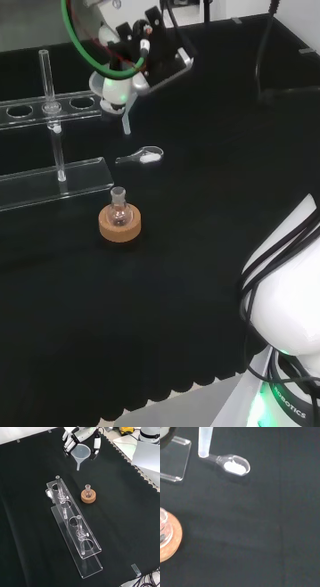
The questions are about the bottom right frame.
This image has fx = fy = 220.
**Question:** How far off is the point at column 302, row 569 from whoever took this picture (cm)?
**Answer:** Approx. 42.3 cm.

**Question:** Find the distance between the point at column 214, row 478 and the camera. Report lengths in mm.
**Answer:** Approx. 434 mm.

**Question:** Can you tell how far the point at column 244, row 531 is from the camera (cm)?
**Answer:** Approx. 40.9 cm.

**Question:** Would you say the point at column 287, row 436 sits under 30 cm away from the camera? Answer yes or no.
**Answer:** No.

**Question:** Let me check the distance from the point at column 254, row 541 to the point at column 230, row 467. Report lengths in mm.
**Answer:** Approx. 161 mm.

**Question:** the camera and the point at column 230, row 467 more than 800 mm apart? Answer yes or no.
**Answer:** No.

